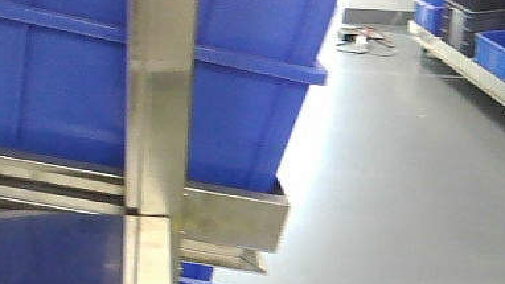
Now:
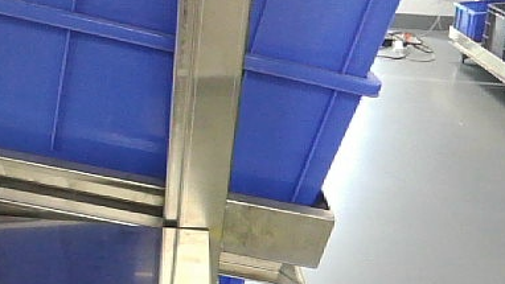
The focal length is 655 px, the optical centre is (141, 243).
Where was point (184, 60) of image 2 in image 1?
[136, 51]
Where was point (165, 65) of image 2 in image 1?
[121, 57]
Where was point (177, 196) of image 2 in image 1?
[137, 184]
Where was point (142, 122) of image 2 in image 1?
[101, 113]
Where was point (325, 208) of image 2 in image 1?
[281, 193]
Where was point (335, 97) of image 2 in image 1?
[284, 86]
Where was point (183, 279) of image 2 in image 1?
[144, 263]
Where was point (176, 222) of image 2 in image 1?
[137, 210]
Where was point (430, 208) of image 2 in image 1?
[392, 197]
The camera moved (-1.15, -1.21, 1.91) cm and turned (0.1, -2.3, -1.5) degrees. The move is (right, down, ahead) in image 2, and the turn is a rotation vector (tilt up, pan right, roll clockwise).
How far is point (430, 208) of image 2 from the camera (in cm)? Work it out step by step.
Same point in image 1: (392, 197)
Lens distortion: small
Corrected for the turn = (392, 197) rotated by (-0.1, 2.3, 1.5) degrees = (424, 204)
Parallax in x = 424 − 430 = -6 px, too small to triangulate
Depth ≈ 245.3 cm
